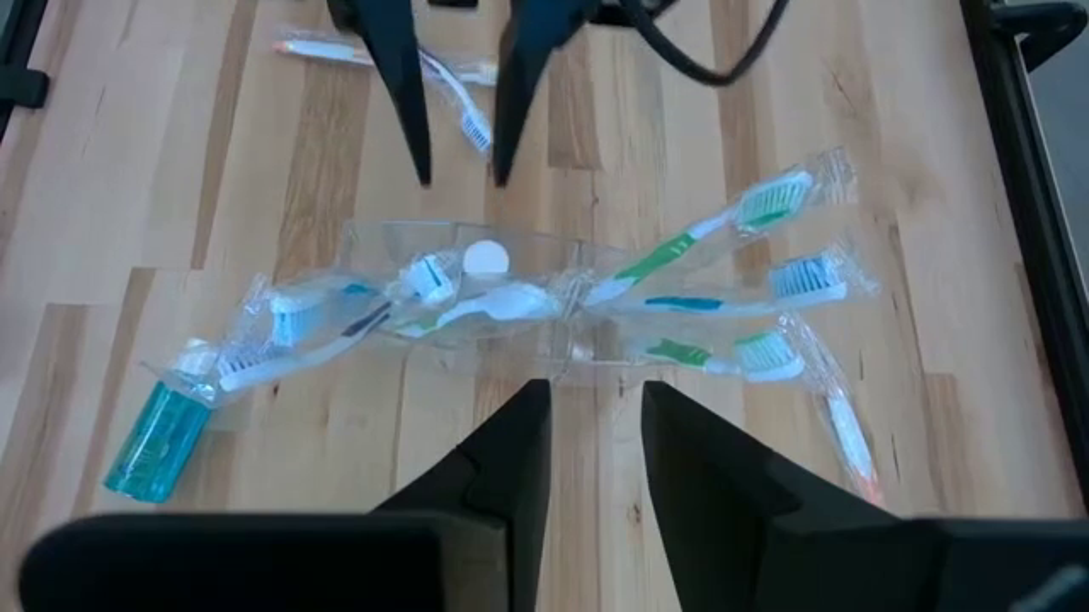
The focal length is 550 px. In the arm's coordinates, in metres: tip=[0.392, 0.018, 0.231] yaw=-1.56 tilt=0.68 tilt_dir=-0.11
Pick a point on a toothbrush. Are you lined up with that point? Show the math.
Toothbrush: pixel (773, 201)
Spot straight below the gripper: (524, 461)
Error right in the picture ≈ 0.080 m
Error up in the picture ≈ 0.084 m
Picture right, in the arm's axes = (cos(yaw), sin(yaw)) = (cos(-1.56), sin(-1.56)) = (0.011, -1.000)
Picture up, in the arm's axes = (-sin(yaw), cos(yaw)) = (1.000, 0.011)
Move = error right · picture right + error up · picture up = 0.080 · (0.011, -1.000) + 0.084 · (1.000, 0.011) = (0.085, -0.079) m
Goal = tip + move = (0.392, 0.018) + (0.085, -0.079) = (0.477, -0.061) m
Length of the move = √(0.085² + (-0.079)²) = 0.116 m
Lined up (within 0.02 m)? 0.116 ≥ 0.02, so no
